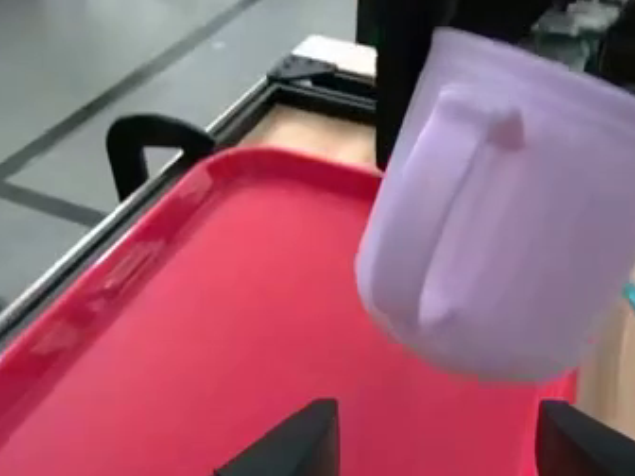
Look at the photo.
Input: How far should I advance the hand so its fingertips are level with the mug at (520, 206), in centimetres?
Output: Roughly 6 cm.
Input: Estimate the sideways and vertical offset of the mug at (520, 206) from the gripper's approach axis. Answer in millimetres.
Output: Move 22 mm to the right and 31 mm up.
